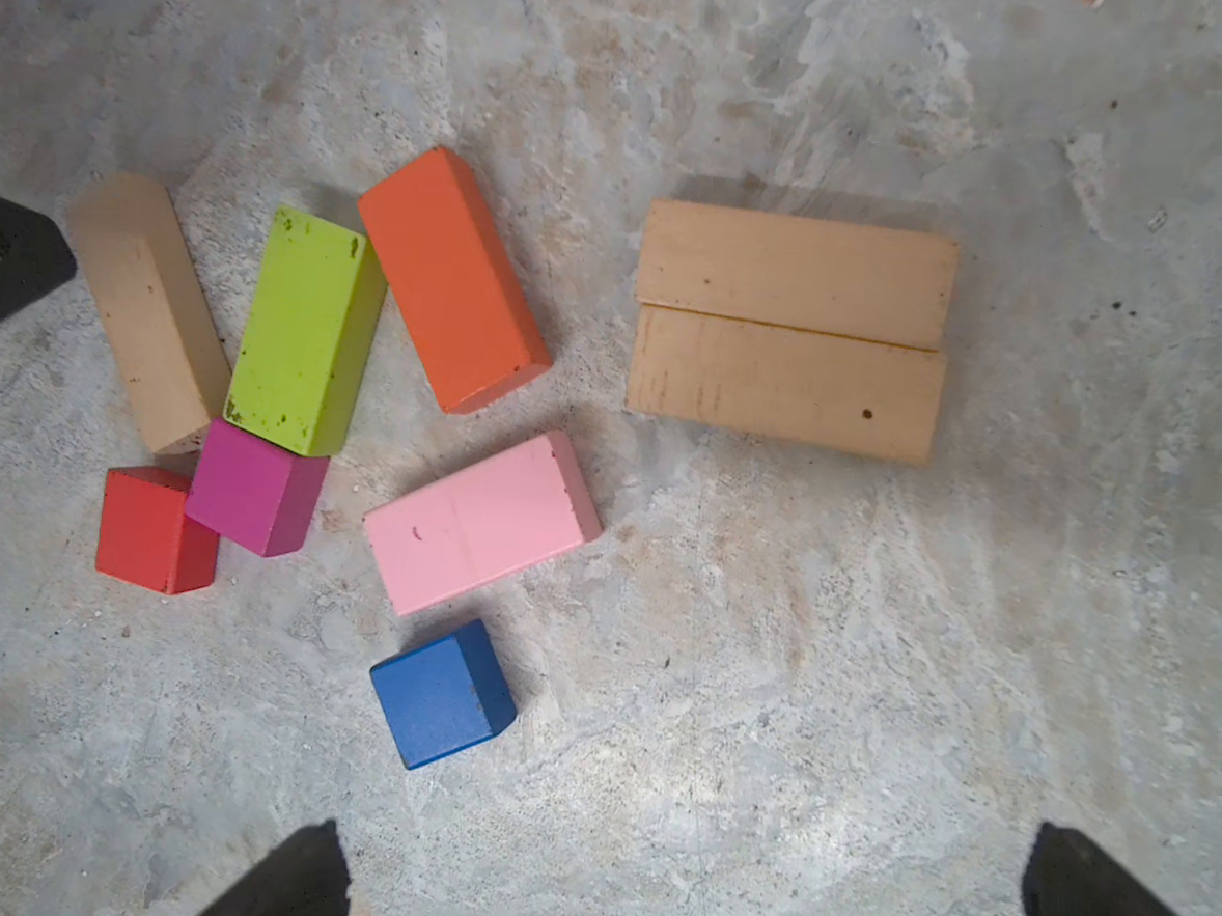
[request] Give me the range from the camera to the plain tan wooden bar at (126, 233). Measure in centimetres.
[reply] About 20.6 centimetres from the camera.
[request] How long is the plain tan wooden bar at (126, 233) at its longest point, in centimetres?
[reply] Around 7.8 centimetres long.
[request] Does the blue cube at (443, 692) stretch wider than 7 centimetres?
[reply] No
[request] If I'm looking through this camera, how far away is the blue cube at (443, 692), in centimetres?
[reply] That's 19.2 centimetres.
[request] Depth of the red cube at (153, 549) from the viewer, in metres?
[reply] About 0.209 metres from the camera.
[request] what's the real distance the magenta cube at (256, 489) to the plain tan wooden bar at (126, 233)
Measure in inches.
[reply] It's about 3.3 inches.
